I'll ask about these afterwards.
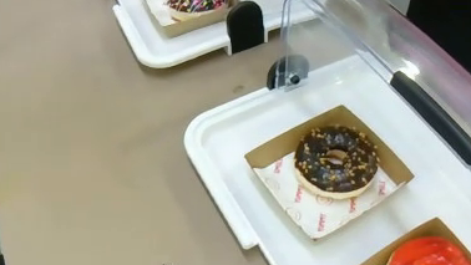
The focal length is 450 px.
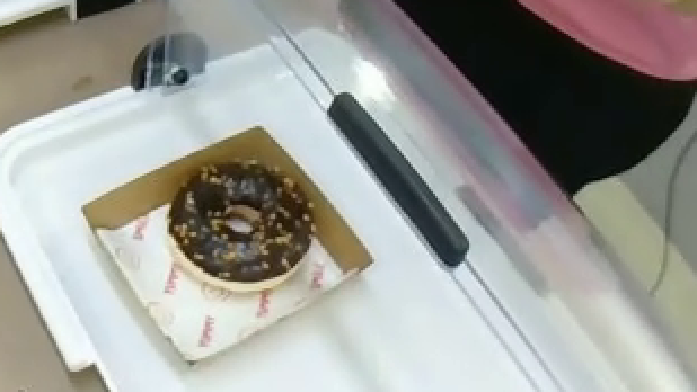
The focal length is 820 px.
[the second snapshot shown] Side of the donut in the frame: left.
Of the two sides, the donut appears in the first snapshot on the right.
